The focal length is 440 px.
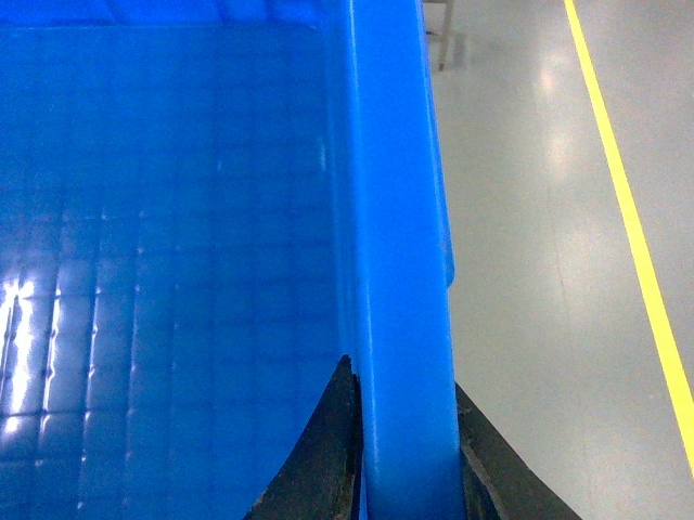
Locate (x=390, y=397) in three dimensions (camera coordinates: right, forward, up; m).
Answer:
(0.006, 0.075, -0.022)

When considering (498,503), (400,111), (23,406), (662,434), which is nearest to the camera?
(498,503)

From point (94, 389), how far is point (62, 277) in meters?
0.065

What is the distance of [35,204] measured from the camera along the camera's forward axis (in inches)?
9.87

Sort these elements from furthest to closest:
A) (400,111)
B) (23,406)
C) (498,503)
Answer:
(23,406) > (400,111) > (498,503)

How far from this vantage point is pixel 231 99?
263 mm

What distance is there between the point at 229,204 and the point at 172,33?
0.128 meters

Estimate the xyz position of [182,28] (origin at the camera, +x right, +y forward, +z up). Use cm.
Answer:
(-11.2, 28.0, 15.7)

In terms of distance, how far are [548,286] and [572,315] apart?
10.8 cm

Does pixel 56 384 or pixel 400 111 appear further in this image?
pixel 56 384

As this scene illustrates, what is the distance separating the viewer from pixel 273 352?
0.766 ft

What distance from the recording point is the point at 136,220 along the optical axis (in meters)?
0.234

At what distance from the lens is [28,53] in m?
0.272

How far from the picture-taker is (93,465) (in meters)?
0.211

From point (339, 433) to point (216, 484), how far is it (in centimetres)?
19.1

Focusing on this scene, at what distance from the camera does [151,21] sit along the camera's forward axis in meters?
0.283

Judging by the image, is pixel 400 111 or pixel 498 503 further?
pixel 400 111

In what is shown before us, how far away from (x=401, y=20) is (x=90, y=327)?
22.5 cm

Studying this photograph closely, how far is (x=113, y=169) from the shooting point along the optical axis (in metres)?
0.247

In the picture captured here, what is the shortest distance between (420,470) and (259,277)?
18.8 centimetres

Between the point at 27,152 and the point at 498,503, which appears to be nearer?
the point at 498,503

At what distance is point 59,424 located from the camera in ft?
0.719

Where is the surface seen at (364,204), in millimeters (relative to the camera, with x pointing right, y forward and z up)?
(2, 81, 12)
